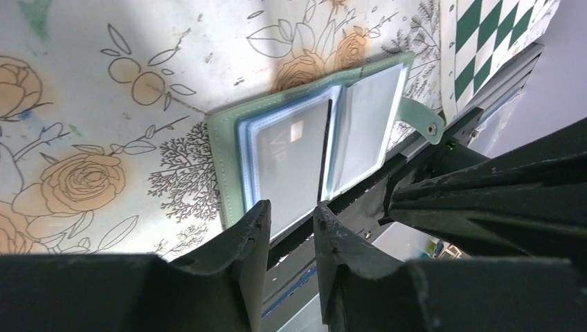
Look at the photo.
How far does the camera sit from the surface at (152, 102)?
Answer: Approximately 112 mm.
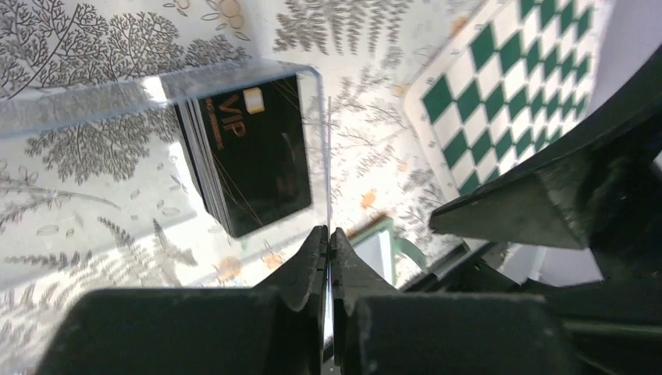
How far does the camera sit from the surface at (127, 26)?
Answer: Approximately 162 mm.
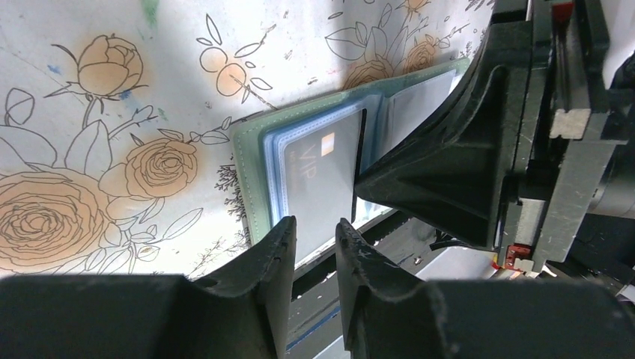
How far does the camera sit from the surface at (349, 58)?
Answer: Approximately 151 mm.
